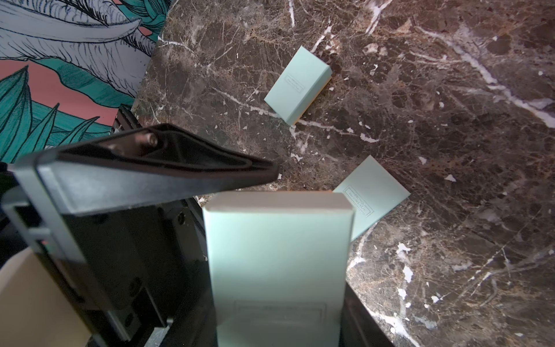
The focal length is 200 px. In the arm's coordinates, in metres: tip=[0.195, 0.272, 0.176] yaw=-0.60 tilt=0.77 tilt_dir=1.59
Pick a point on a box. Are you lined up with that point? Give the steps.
Box: at (278, 236)
Going straight down, the gripper lands at: (275, 289)
Offset right in the image ≈ 0.016 m
Offset up in the image ≈ 0.028 m
Image right, in the arm's axes = (cos(yaw), sin(yaw)) = (cos(-0.60), sin(-0.60)) = (0.825, -0.565)
Image up, in the arm's axes = (-sin(yaw), cos(yaw)) = (0.565, 0.825)
Move = offset right × image right + offset up × image up = 0.016 × (0.825, -0.565) + 0.028 × (0.565, 0.825) = (0.029, 0.014) m
Goal = tip + move = (0.195, 0.272) + (0.029, 0.014) = (0.224, 0.286) m
Distance to move = √(0.029² + 0.014²) = 0.032 m
Lined up (within 0.02 m)? 0.032 ≥ 0.02, so no
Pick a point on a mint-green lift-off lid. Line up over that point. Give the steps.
Mint-green lift-off lid: at (301, 82)
Going straight down, the gripper lands at: (275, 289)
Offset right in the image ≈ -0.036 m (measured parallel to the ground, though from here the point appears right of the landing spot)
Offset up in the image ≈ 0.185 m
Image right, in the arm's axes = (cos(yaw), sin(yaw)) = (cos(-0.60), sin(-0.60)) = (0.825, -0.565)
Image up, in the arm's axes = (-sin(yaw), cos(yaw)) = (0.565, 0.825)
Move = offset right × image right + offset up × image up = -0.036 × (0.825, -0.565) + 0.185 × (0.565, 0.825) = (0.075, 0.173) m
Goal = tip + move = (0.195, 0.272) + (0.075, 0.173) = (0.270, 0.445) m
Distance to move = √(0.075² + 0.173²) = 0.189 m
Lined up before moving (within 0.02 m)? 0.189 ≥ 0.02, so no
